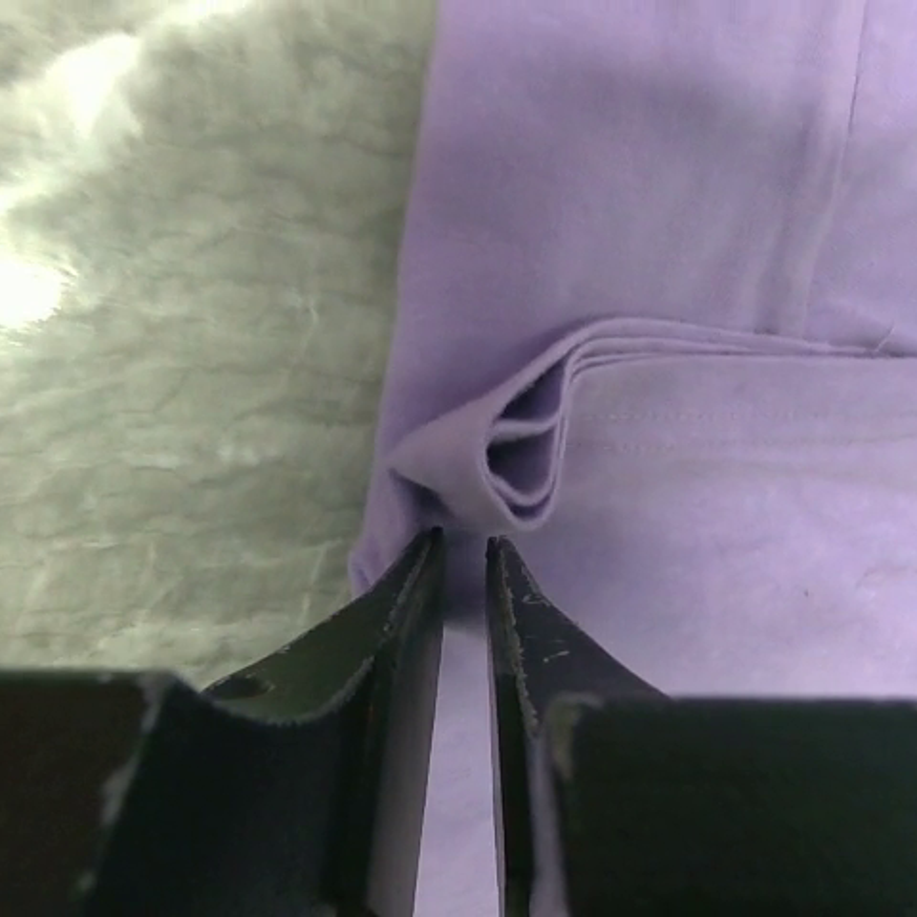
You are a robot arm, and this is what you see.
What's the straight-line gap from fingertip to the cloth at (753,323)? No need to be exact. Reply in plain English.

My estimate: 8 cm.

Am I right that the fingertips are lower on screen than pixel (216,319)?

Yes.

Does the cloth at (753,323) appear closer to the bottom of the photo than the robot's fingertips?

No.

